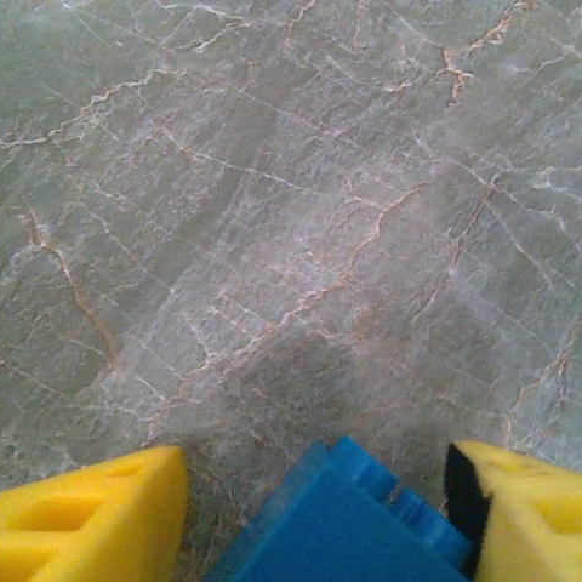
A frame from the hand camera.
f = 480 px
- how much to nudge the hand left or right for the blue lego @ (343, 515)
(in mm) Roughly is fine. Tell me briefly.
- 5 mm right, approximately.
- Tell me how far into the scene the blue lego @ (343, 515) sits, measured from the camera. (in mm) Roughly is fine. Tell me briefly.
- 71 mm or so.
